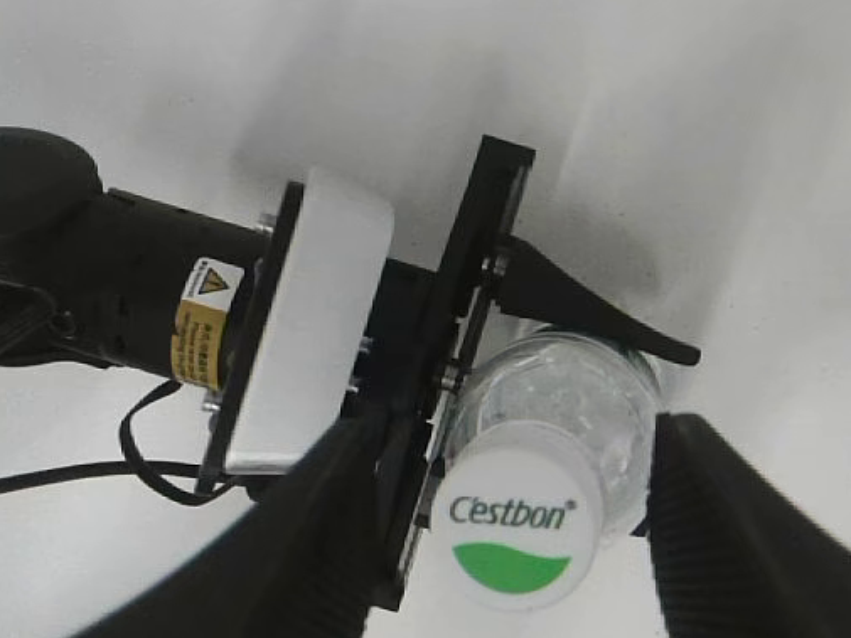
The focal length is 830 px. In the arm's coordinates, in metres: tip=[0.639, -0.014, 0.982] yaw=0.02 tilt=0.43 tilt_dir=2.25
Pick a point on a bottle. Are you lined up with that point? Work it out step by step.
Bottle: pixel (550, 435)
Where the gripper would land: (554, 431)
Gap right in the picture ~ -0.001 m
Gap up in the picture ~ -0.002 m
Picture right, in the arm's axes = (cos(yaw), sin(yaw)) = (cos(0.02), sin(0.02)) = (1.000, 0.020)
Picture up, in the arm's axes = (-sin(yaw), cos(yaw)) = (-0.020, 1.000)
Move = gap right * picture right + gap up * picture up = -0.001 * (1.000, 0.020) + (-0.002) * (-0.020, 1.000) = (-0.001, -0.002) m
Goal = tip + move = (0.639, -0.014) + (-0.001, -0.002) = (0.638, -0.016) m
Distance to move = sqrt((-0.001)**2 + (-0.002)**2) = 0.002 m
Lined up (within 0.02 m)? 0.002 < 0.02, so yes
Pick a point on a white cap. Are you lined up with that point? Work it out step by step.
White cap: pixel (516, 504)
Where the gripper would land: (554, 431)
Gap right in the picture ~ -0.005 m
Gap up in the picture ~ -0.013 m
Picture right, in the arm's axes = (cos(yaw), sin(yaw)) = (cos(0.02), sin(0.02)) = (1.000, 0.020)
Picture up, in the arm's axes = (-sin(yaw), cos(yaw)) = (-0.020, 1.000)
Move = gap right * picture right + gap up * picture up = -0.005 * (1.000, 0.020) + (-0.013) * (-0.020, 1.000) = (-0.005, -0.013) m
Goal = tip + move = (0.639, -0.014) + (-0.005, -0.013) = (0.634, -0.027) m
Distance to move = sqrt((-0.005)**2 + (-0.013)**2) = 0.014 m
Lined up (within 0.02 m)? 0.014 < 0.02, so yes
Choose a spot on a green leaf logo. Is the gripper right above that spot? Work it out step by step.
Green leaf logo: pixel (506, 569)
Where the gripper would land: (554, 431)
Gap right in the picture ~ -0.007 m
Gap up in the picture ~ -0.025 m
Picture right, in the arm's axes = (cos(yaw), sin(yaw)) = (cos(0.02), sin(0.02)) = (1.000, 0.020)
Picture up, in the arm's axes = (-sin(yaw), cos(yaw)) = (-0.020, 1.000)
Move = gap right * picture right + gap up * picture up = -0.007 * (1.000, 0.020) + (-0.025) * (-0.020, 1.000) = (-0.007, -0.025) m
Goal = tip + move = (0.639, -0.014) + (-0.007, -0.025) = (0.632, -0.039) m
Distance to move = sqrt((-0.007)**2 + (-0.025)**2) = 0.026 m
Lined up (within 0.02 m)? 0.026 >= 0.02, so no
